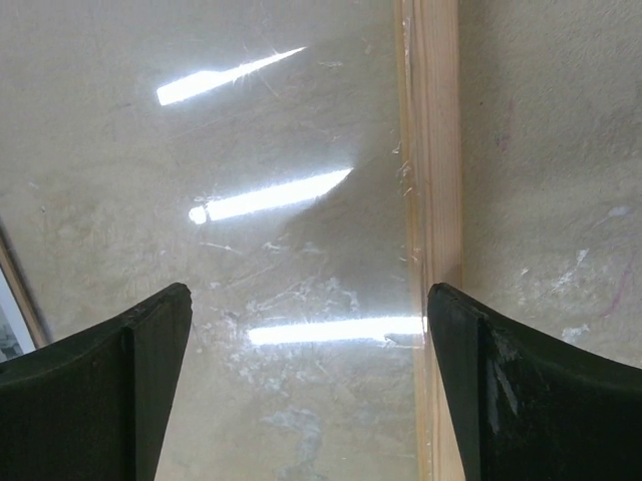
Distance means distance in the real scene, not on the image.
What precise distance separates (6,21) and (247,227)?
0.476ft

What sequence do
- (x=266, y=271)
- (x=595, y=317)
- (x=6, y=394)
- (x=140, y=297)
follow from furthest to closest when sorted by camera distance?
1. (x=140, y=297)
2. (x=266, y=271)
3. (x=595, y=317)
4. (x=6, y=394)

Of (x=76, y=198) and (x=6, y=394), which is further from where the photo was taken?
(x=76, y=198)

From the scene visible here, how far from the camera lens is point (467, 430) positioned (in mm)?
113

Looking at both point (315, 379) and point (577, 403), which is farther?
point (315, 379)

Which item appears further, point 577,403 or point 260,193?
point 260,193

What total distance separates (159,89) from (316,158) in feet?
0.246

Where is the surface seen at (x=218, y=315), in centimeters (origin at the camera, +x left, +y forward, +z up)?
(5.1, 21.4, -3.7)

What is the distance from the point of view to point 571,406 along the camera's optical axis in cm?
6.8

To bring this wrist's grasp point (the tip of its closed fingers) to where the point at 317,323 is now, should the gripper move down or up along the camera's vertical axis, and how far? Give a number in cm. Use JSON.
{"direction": "down", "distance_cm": 2.0}

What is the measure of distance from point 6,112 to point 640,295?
0.950ft

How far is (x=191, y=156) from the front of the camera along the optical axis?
191mm

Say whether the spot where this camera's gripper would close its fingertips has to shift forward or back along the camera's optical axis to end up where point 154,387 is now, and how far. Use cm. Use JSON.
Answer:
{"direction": "back", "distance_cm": 3.6}

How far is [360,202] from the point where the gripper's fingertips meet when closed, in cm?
4.8

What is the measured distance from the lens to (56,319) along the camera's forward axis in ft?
0.801

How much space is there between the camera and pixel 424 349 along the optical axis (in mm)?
190

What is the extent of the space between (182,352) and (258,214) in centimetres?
7.3

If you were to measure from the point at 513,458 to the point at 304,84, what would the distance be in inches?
5.54

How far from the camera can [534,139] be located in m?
0.155

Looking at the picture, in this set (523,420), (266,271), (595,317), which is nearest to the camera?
(523,420)

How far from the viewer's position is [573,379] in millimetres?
69

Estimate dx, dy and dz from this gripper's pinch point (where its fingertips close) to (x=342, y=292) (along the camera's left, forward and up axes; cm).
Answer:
(-1.3, 4.3, -0.5)

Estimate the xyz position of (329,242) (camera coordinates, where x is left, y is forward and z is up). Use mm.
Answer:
(-4, 187, -1)

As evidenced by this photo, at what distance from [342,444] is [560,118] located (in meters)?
0.175

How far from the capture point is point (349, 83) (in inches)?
6.50

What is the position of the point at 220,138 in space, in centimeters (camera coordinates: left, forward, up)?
(4.3, 18.6, 4.3)

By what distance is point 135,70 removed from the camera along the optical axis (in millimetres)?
186
